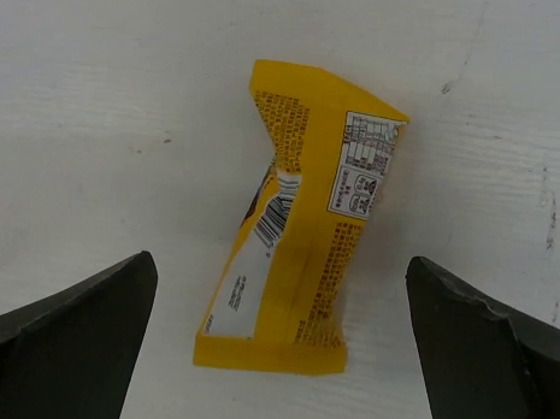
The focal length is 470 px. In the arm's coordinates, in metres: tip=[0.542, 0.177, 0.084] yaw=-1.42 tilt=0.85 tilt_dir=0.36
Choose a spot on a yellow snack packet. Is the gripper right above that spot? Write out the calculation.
Yellow snack packet: at (271, 319)
Spot straight below the gripper: (299, 256)
Gap right in the picture ≈ -0.012 m
Gap up in the picture ≈ -0.026 m
Picture right, in the arm's axes = (cos(yaw), sin(yaw)) = (cos(-1.42), sin(-1.42)) = (0.150, -0.989)
Picture up, in the arm's axes = (-sin(yaw), cos(yaw)) = (0.989, 0.150)
Move = gap right * picture right + gap up * picture up = -0.012 * (0.150, -0.989) + (-0.026) * (0.989, 0.150) = (-0.028, 0.008) m
Goal = tip + move = (0.542, 0.177) + (-0.028, 0.008) = (0.514, 0.185) m
Length of the move = sqrt((-0.028)^2 + 0.008^2) = 0.029 m
Lined up (within 0.02 m)? 0.029 >= 0.02, so no
